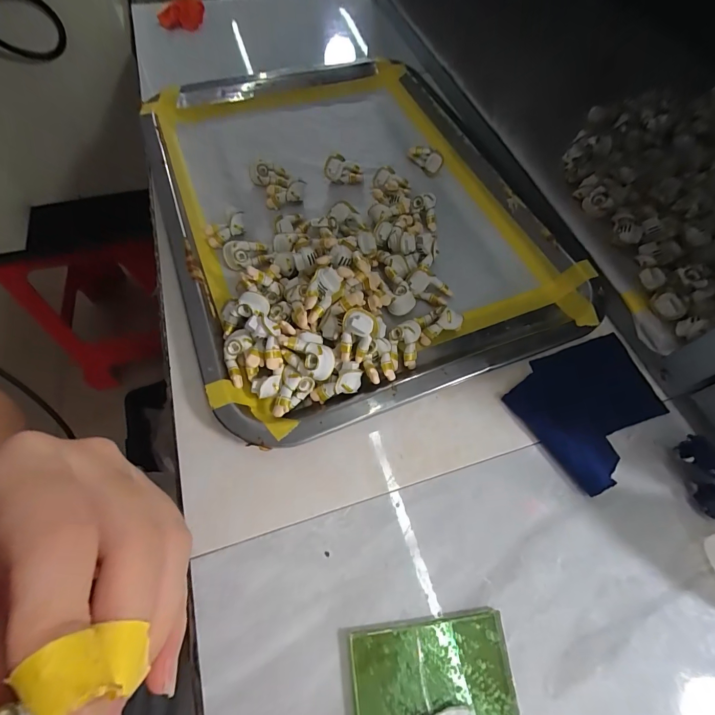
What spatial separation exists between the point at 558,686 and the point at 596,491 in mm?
91

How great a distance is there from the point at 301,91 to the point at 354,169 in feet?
0.42

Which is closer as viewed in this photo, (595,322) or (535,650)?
(535,650)

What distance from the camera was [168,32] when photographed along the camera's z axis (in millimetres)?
415

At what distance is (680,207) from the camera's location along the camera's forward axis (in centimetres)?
26.3

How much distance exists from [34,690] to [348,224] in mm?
264

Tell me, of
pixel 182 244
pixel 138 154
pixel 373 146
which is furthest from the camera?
pixel 138 154

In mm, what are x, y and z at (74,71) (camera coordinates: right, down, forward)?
(-304, -306, 394)

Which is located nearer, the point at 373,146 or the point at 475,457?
the point at 475,457

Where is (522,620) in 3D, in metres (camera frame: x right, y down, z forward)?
(0.078, 0.124, 0.173)

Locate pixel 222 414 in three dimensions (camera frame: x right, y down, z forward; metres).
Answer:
(-0.072, 0.030, 0.195)

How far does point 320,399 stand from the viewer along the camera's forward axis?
0.21 m

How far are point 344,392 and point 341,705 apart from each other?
139 mm

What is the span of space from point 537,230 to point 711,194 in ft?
0.40

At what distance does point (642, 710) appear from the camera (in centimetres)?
15.8

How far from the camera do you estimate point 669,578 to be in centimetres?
18.2

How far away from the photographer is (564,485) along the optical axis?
7.93 inches

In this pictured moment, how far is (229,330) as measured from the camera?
0.21 metres

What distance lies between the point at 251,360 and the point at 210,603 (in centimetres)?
11.7

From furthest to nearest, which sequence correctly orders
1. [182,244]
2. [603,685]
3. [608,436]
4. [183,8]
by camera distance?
[183,8] > [182,244] > [608,436] > [603,685]

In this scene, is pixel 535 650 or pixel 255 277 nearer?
pixel 535 650

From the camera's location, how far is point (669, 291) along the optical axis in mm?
227

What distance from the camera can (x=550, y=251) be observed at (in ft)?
0.88
